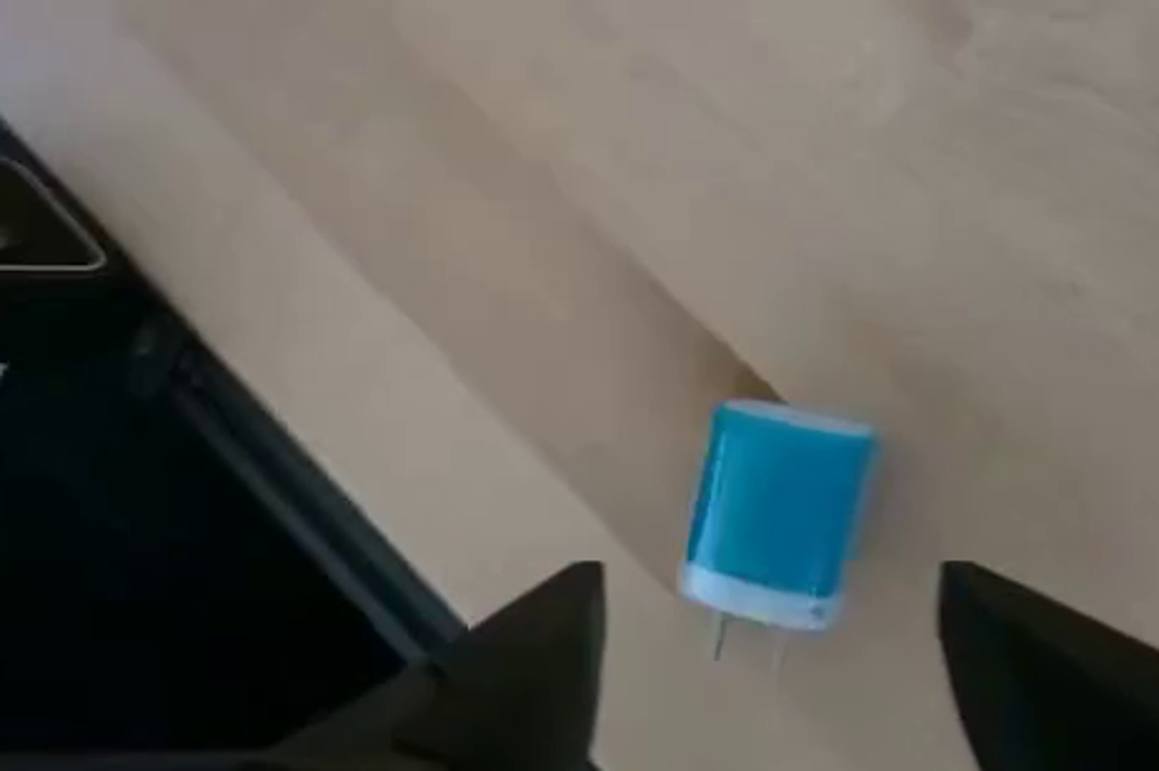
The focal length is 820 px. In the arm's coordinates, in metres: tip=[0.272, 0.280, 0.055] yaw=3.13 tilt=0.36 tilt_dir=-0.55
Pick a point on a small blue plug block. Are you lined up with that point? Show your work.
Small blue plug block: pixel (777, 511)
Going straight down, the gripper lands at: (813, 535)
Error right in the image ≈ -0.006 m
Error up in the image ≈ 0.003 m
Image right, in the arm's axes = (cos(yaw), sin(yaw)) = (cos(3.13), sin(3.13)) = (-1.000, 0.012)
Image up, in the arm's axes = (-sin(yaw), cos(yaw)) = (-0.012, -1.000)
Move = error right × image right + error up × image up = -0.006 × (-1.000, 0.012) + 0.003 × (-0.012, -1.000) = (0.006, -0.003) m
Target = tip + move = (0.272, 0.280) + (0.006, -0.003) = (0.278, 0.277) m
Distance to move = √(0.006² + (-0.003)²) = 0.007 m
Lined up (within 0.02 m)? 0.007 < 0.02, so yes
